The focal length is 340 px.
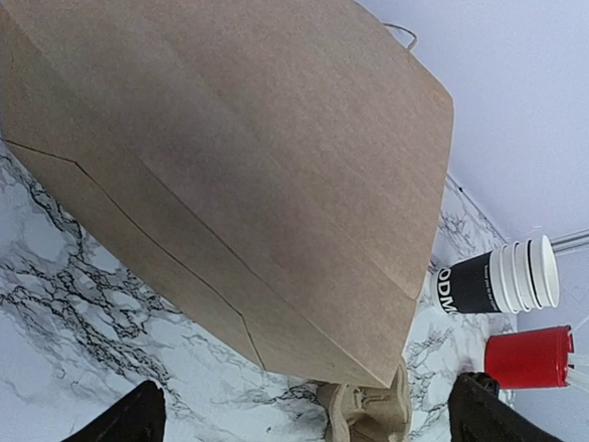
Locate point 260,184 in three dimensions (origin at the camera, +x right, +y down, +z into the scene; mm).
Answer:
(-15, -16, 147)

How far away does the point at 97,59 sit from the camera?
11.0cm

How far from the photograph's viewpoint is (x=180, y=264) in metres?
0.160

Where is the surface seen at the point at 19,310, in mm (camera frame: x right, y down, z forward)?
(-167, 53, 154)

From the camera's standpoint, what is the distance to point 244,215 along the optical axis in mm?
137

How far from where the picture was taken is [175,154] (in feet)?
0.407

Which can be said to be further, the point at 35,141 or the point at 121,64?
the point at 35,141

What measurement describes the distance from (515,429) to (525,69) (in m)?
0.494

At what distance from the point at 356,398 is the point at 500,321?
0.460 metres

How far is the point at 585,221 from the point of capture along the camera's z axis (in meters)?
0.608

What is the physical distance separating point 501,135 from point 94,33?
57.6 cm

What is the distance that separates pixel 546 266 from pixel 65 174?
17.24 inches

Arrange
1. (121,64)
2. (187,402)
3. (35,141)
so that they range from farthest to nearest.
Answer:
1. (187,402)
2. (35,141)
3. (121,64)

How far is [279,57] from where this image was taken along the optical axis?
183 mm

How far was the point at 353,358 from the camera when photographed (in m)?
0.150

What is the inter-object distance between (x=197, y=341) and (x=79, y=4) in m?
0.215

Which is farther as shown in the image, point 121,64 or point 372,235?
point 372,235

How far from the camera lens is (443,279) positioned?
0.416 metres

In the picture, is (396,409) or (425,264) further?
(396,409)

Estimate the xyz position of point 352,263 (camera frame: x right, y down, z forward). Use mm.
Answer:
(29, 21, 168)

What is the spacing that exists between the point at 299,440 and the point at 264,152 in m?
0.236

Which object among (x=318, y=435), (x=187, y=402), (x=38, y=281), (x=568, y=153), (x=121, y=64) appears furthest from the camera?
(x=568, y=153)

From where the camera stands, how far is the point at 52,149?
140 millimetres
